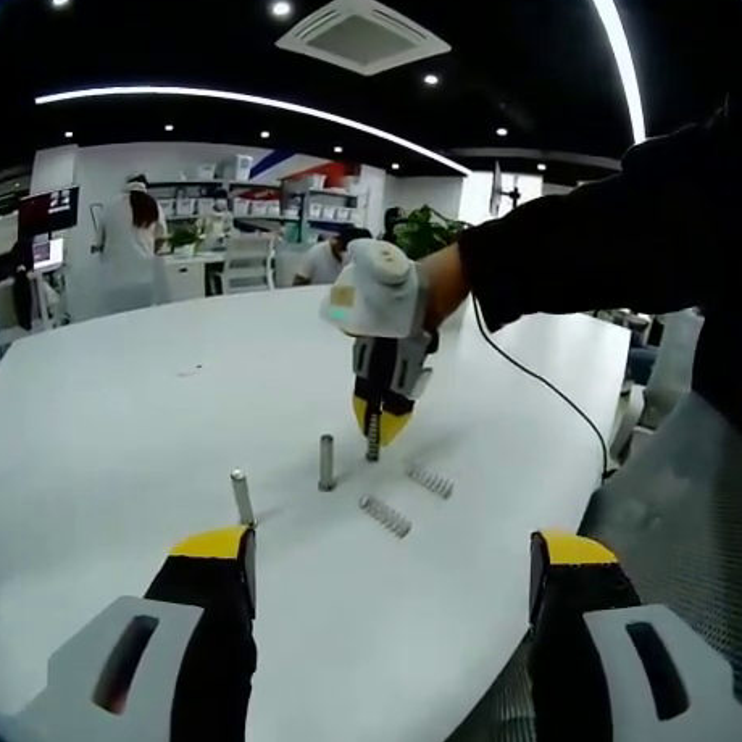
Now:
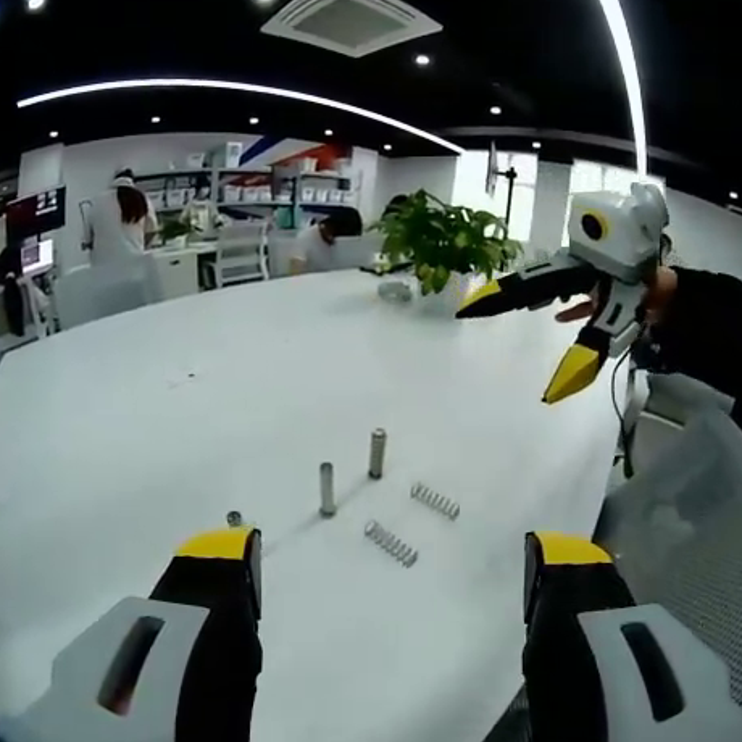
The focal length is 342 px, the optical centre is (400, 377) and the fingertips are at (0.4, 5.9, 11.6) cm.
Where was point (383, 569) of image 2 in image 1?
[377, 541]
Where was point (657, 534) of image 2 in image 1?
[640, 514]
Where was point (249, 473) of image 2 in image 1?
[251, 450]
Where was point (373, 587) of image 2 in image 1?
[367, 555]
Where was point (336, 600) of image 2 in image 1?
[330, 565]
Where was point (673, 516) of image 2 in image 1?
[656, 498]
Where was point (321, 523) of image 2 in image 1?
[319, 495]
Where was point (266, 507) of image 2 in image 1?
[267, 480]
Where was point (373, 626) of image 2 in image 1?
[365, 591]
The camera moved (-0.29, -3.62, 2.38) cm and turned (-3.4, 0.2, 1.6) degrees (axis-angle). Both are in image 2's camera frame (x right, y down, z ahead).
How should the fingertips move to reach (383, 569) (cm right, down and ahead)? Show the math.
Match in image 1: (377, 541)
Lens distortion: too large to triangulate
Depth by eye ≈ 24.5 cm
Right of the camera ≈ -1.4 cm
Down from the camera ≈ 15.5 cm
From the fingertips = (right, down, depth) - fingertips = (-1.4, 15.5, 24.5) - (0.4, 5.9, 11.6) = (-1.8, 9.6, 12.9) cm
Is that point where the fingertips would close? no
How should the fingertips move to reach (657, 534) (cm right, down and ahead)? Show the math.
Match in image 1: (640, 514)
Lens distortion: too large to triangulate
Depth by eye ≈ 21.7 cm
Right of the camera ≈ 23.0 cm
Down from the camera ≈ 14.0 cm
From the fingertips = (right, down, depth) - fingertips = (23.0, 14.0, 21.7) - (0.4, 5.9, 11.6) = (22.6, 8.1, 10.1) cm
Is that point where the fingertips would close? no
